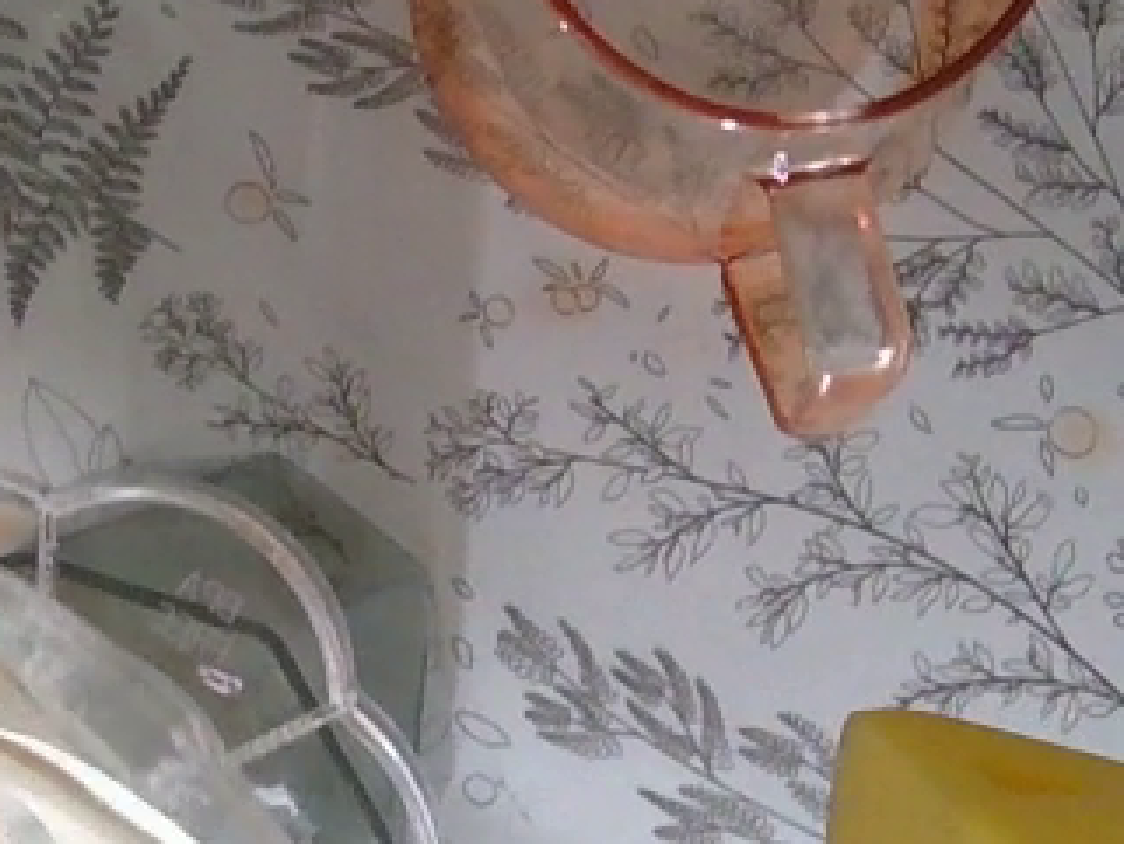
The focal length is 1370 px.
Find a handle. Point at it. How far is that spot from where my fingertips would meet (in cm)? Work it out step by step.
Where the fingertips would meet: pixel (409, 782), depth: about 9.3 cm
Handle: pixel (821, 313), depth: about 18.5 cm
Forward = object depth - fingertip depth = 18.5 - 9.3 = 9.2 cm
Right of the fingertips: about 5.7 cm
Down from the fingertips: about -2.9 cm
Total distance = sqrt(forward^2 + right^2 + down^2) = sqrt(9.2^2 + 5.7^2 + (-2.9)^2) = 11.2 cm
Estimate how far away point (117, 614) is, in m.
0.262
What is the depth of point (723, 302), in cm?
25.8
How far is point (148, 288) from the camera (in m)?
0.265
